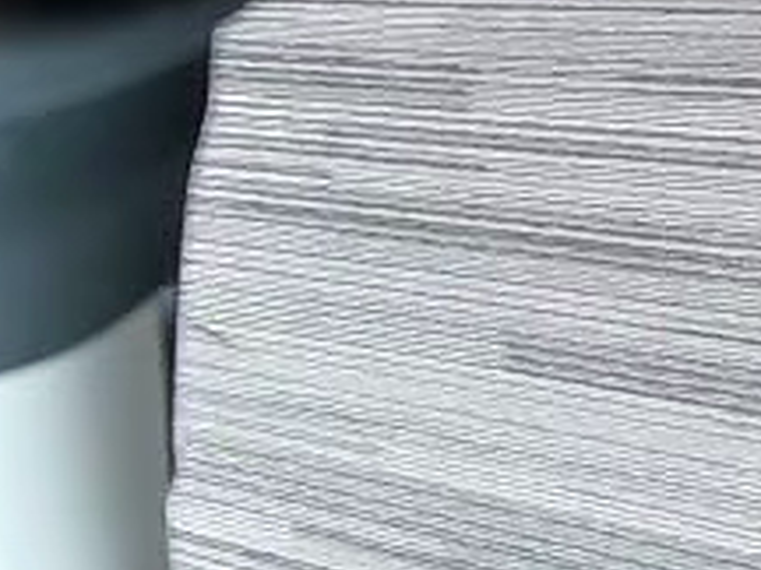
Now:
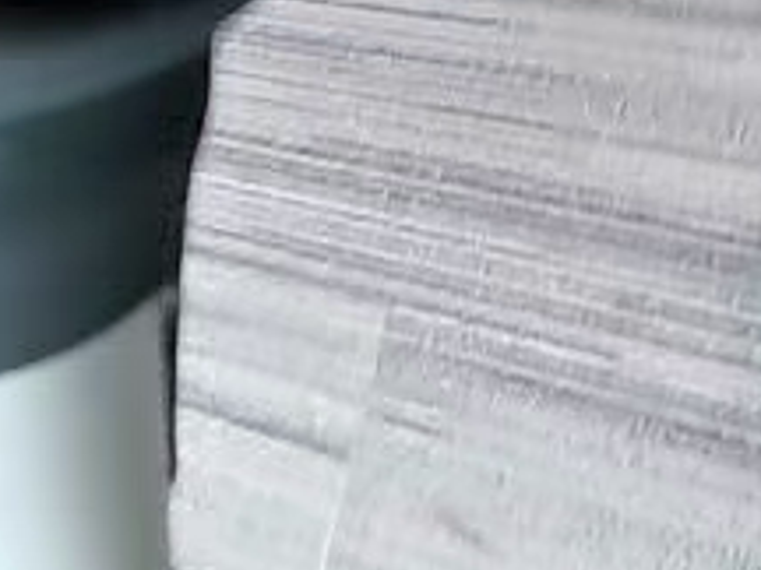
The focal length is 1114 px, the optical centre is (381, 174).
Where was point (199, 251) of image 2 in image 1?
out of view
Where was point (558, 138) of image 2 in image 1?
out of view
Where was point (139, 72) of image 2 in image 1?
on the gripper
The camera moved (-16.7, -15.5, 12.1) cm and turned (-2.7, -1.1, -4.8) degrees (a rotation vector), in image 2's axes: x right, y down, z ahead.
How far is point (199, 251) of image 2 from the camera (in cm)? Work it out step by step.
Match in image 1: out of view, so can't triangulate
Depth by eye: about 80.8 cm
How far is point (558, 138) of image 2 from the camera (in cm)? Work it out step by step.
Match in image 1: out of view, so can't triangulate
Depth by eye: about 70.8 cm
